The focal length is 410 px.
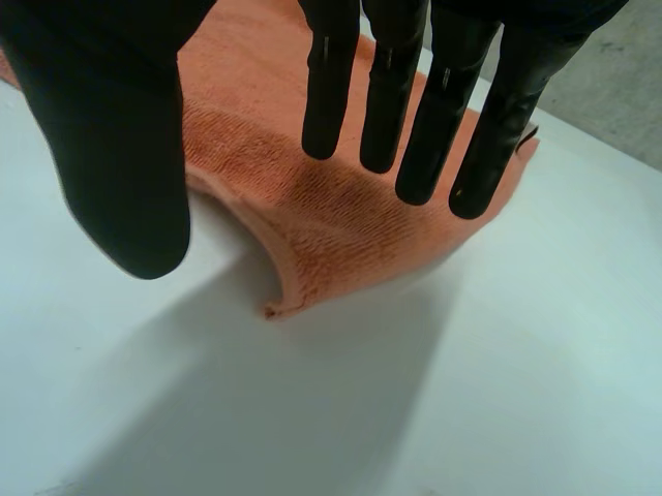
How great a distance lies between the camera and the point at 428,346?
17.7cm

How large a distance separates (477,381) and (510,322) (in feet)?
0.147

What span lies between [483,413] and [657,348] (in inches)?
5.54

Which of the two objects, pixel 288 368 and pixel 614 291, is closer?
pixel 288 368

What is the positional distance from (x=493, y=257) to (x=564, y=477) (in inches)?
4.53

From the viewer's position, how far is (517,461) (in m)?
0.155

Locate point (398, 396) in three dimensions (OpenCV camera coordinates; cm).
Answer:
(2.8, 5.9, 15.8)

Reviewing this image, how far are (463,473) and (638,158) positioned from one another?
0.647 metres

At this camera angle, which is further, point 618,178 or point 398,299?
point 618,178

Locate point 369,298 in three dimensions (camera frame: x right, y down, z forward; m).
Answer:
(0.019, 0.024, 0.186)

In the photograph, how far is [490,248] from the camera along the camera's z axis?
0.799 ft

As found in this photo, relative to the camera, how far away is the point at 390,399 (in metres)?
0.157

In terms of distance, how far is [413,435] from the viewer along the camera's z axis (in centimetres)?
15.0

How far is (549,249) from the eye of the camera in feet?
0.873

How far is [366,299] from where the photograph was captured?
185mm

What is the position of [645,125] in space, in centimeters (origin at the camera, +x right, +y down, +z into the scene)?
(45.6, -17.0, 57.7)

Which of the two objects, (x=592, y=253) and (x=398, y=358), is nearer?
(x=398, y=358)

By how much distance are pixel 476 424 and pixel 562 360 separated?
0.069 m

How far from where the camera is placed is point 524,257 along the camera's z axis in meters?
0.248

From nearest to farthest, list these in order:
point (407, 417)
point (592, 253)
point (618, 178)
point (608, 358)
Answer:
1. point (407, 417)
2. point (608, 358)
3. point (592, 253)
4. point (618, 178)

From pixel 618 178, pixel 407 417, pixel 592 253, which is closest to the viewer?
pixel 407 417

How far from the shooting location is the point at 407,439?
149 millimetres

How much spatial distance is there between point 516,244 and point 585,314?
0.184ft
